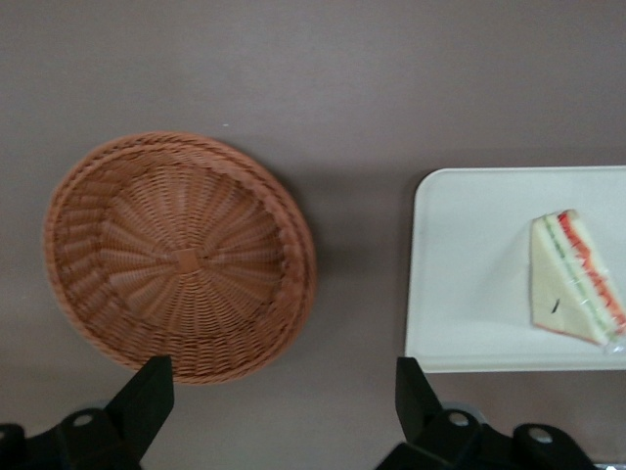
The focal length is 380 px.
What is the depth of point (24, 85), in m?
0.402
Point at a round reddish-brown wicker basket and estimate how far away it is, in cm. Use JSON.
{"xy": [181, 255], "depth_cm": 44.5}
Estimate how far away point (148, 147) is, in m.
0.363
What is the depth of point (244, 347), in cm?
46.2
